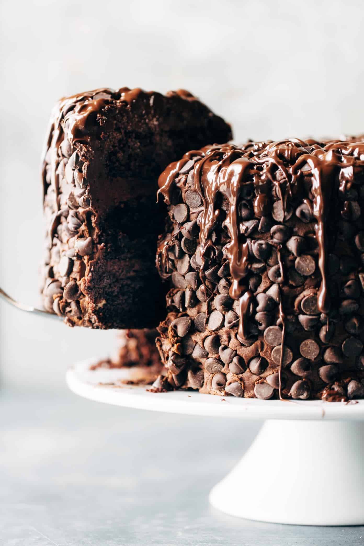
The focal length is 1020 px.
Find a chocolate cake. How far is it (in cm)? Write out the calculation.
Location: (113, 200)
Edges: (83, 325), (139, 89)
Size in the image = sqrt((139 - 83)^2 + (325 - 89)^2) = 243 px
True size: about 12.5 cm
Distance = focal length * true size / size in the image = 1020 * 12.5 / 243 = 52.5 cm
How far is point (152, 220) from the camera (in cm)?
53.8
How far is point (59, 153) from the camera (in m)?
0.523
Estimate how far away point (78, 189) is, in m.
0.513
